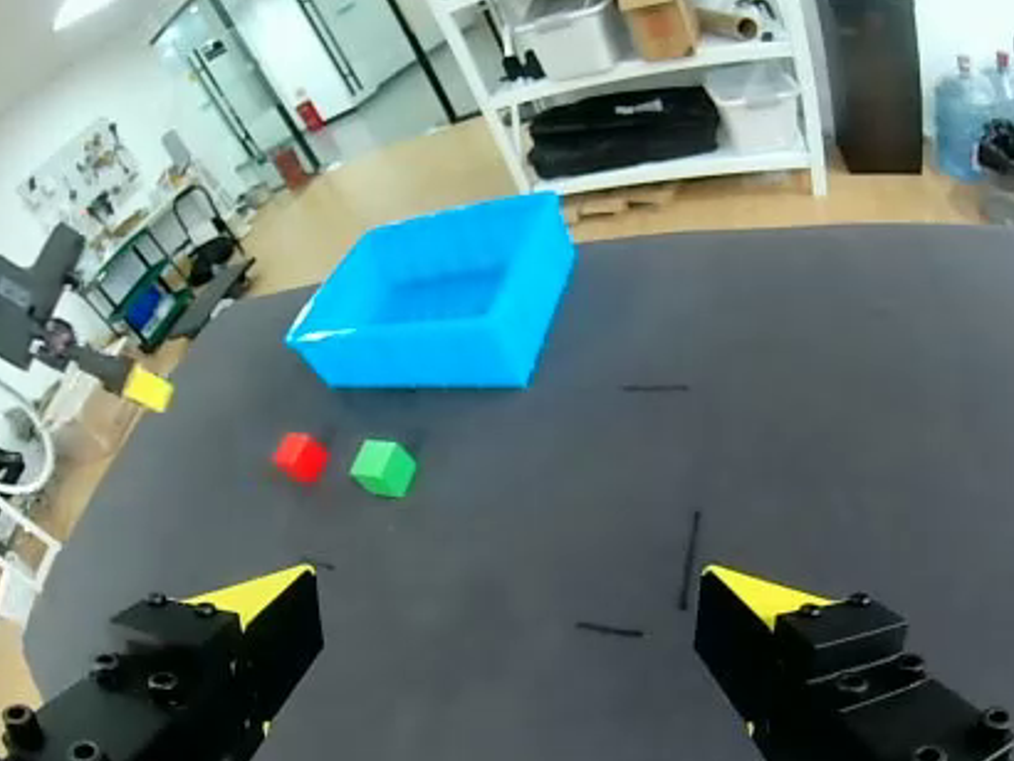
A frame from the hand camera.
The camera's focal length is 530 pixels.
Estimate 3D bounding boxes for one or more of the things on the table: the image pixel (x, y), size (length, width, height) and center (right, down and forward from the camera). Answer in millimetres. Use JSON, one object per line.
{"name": "green cube", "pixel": [387, 470], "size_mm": [36, 33, 28], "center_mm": [-87, 67, 368]}

